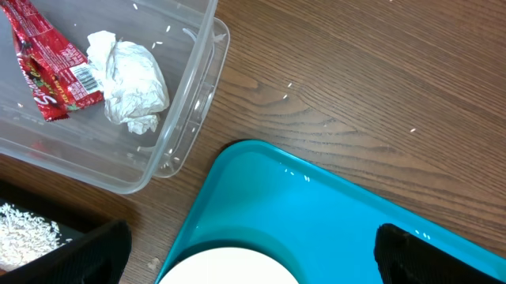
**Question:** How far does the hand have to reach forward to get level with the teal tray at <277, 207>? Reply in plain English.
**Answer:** The forward distance from the fingertips along the tool axis to the teal tray at <277, 207> is 17.0 centimeters.

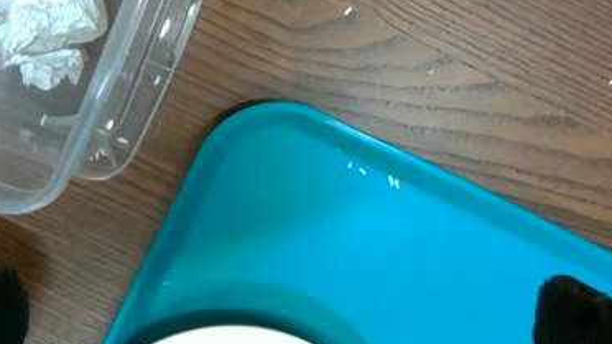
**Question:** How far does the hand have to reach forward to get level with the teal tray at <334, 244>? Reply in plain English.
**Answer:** The forward distance from the fingertips along the tool axis to the teal tray at <334, 244> is 17.0 centimeters.

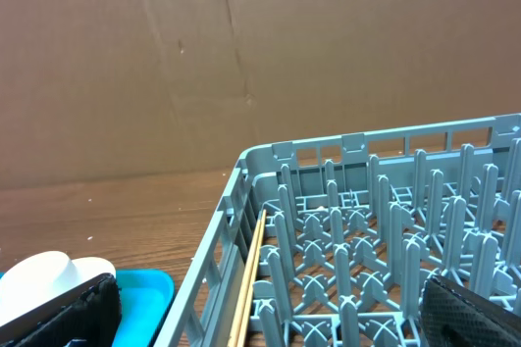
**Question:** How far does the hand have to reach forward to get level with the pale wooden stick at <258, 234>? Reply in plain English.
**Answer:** The forward distance from the fingertips along the tool axis to the pale wooden stick at <258, 234> is 24.3 centimeters.

